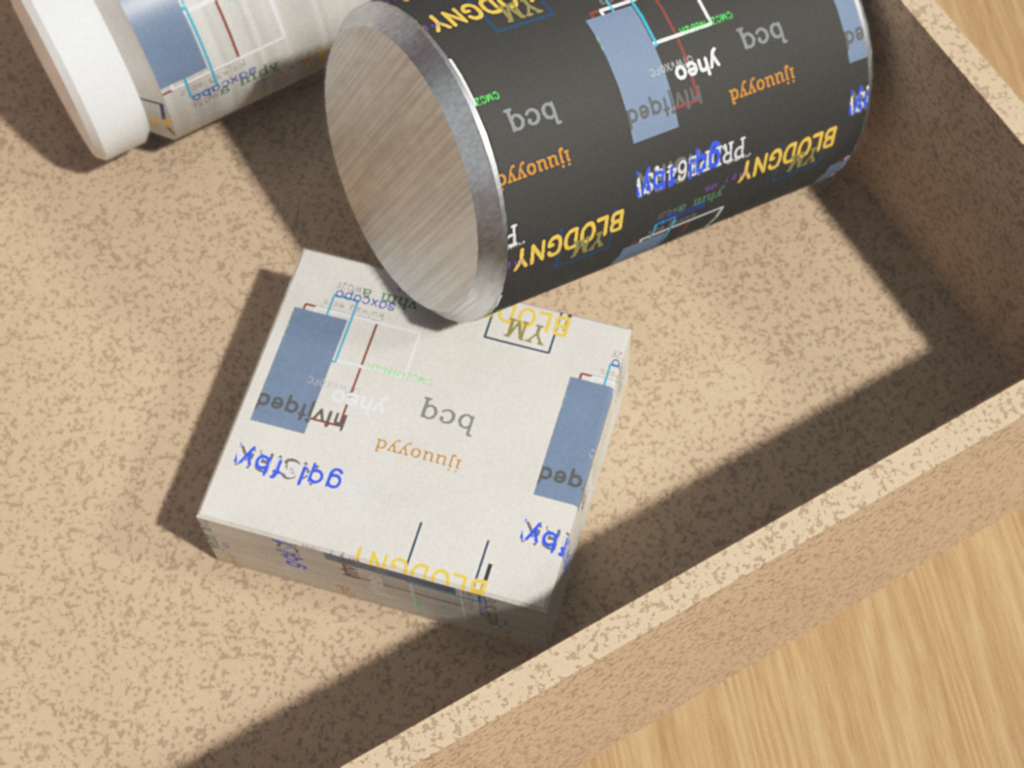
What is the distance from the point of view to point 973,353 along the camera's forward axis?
0.443 meters

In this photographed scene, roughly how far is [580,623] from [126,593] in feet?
0.354

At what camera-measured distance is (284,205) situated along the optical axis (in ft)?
1.533

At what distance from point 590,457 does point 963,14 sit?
0.184 meters

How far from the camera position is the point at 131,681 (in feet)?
1.351

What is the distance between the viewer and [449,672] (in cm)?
41.0

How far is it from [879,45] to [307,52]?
142 millimetres

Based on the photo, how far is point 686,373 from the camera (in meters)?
0.442

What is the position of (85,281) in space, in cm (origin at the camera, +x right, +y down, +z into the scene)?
(-11.0, -2.7, 45.9)

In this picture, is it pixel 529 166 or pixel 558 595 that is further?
pixel 558 595

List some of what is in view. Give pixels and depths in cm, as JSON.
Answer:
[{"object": "can", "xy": [579, 130], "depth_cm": 37.1}]

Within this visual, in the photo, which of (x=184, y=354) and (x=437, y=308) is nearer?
(x=437, y=308)

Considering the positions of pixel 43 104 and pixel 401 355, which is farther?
pixel 43 104

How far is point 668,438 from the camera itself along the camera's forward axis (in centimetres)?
43.5

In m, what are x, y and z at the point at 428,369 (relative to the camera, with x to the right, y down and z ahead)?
(-0.019, -0.003, 0.412)

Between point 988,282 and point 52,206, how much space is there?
0.792ft

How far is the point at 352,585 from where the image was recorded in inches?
16.14

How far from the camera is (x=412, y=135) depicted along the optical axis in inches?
14.93
